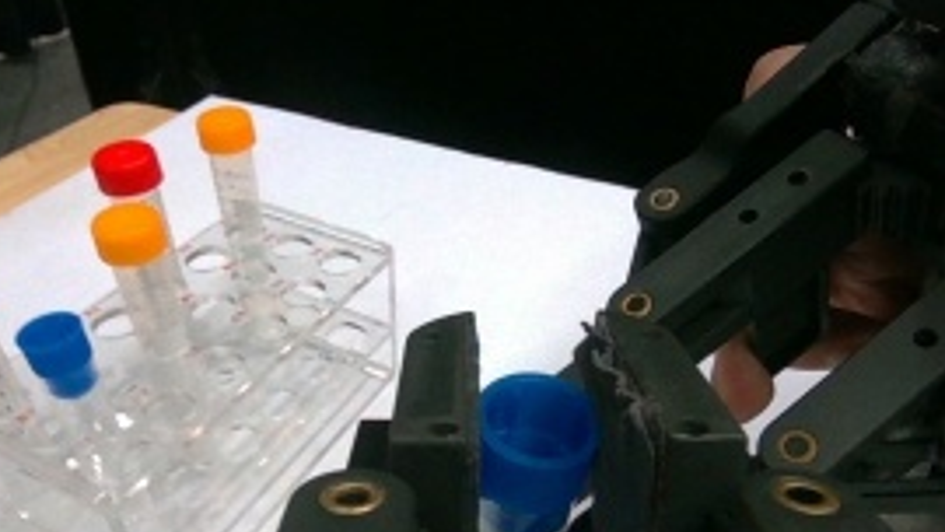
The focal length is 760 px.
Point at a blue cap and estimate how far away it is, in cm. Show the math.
Pixel: (50, 341)
Edges: (41, 316), (80, 394)
Size in the image = √((80 − 41)² + (394 − 316)²) = 87 px
Actual size ≈ 2.3 cm
Depth = focal length × actual size ÷ size in the image = 760 × 2.3 ÷ 87 = 20.1 cm
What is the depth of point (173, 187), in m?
0.487
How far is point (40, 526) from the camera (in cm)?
28.2
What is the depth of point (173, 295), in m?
0.250
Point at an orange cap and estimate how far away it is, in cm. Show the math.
Pixel: (131, 236)
Edges: (96, 234), (166, 234)
Size in the image = 166 − 96 = 70 px
Actual size ≈ 2.0 cm
Depth = focal length × actual size ÷ size in the image = 760 × 2.0 ÷ 70 = 21.7 cm
